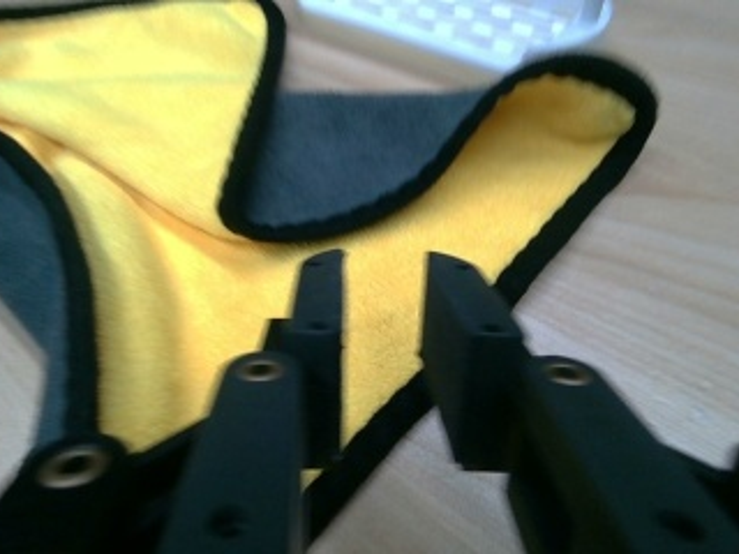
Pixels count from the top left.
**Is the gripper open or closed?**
The gripper is open, with a gap between its two fingers.

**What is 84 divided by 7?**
84 divided by 7 is 12.

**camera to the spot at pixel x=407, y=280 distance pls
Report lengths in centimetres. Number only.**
17.4

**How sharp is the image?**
Soft and somewhat blurry.

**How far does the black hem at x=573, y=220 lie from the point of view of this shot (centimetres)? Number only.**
18.4

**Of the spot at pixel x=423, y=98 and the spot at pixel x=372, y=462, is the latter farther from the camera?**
No.

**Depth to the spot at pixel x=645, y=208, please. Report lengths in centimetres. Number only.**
18.7

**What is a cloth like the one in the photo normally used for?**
It is normally used for wiping, drying or cleaning surfaces.

